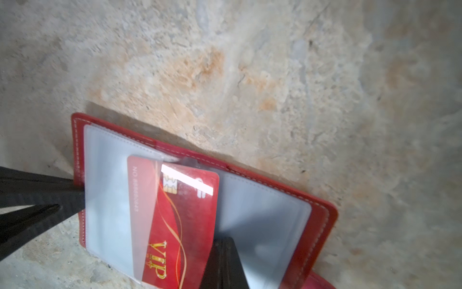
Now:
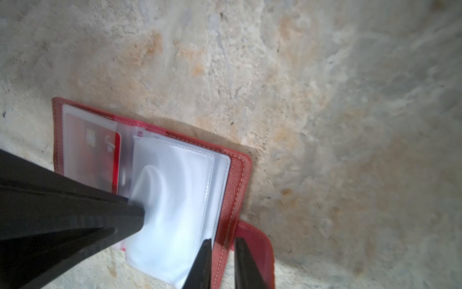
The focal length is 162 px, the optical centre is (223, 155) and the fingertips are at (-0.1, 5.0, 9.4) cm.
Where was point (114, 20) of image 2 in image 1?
[159, 25]
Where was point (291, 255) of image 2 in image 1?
out of view
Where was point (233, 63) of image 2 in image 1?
[317, 103]
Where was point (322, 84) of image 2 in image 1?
[427, 145]
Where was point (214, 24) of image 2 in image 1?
[298, 53]
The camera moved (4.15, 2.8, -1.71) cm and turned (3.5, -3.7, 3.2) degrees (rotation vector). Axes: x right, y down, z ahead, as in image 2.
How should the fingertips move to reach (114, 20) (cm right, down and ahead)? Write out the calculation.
In image 1: (159, 25)
Lens distortion: small
Without the rotation = (159, 25) rotated by (-3.5, 3.7, -3.2) degrees = (167, 46)
Parallax in x = 167 − 114 = 53 px
Pixels from centre = 167 − 223 = -56 px
Depth = (focal length × move right − pixels from centre × move ahead) / parallax = (162 × 4.15 − (-56) × (-1.71)) / 53 = (672.3 − 95.76) / 53 = 576.54 / 53 = 10.9 cm
Right of the camera ≈ -7.3 cm
Down from the camera ≈ -8.6 cm
Offset = (right, down, depth) − fingertips = (-7.3, -8.6, 10.9) − (-0.1, 5.0, 9.4) = (-7.2, -13.6, 1.5) cm
Between the fingers? no
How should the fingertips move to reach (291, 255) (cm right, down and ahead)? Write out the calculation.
In image 1: out of view, so can't triangulate
Estimated depth ≈ 9.9 cm
Right of the camera ≈ 4.2 cm
Down from the camera ≈ 5.7 cm
Offset = (right, down, depth) − fingertips = (4.2, 5.7, 9.9) − (-0.1, 5.0, 9.4) = (4.3, 0.7, 0.5) cm
Between the fingers? maybe
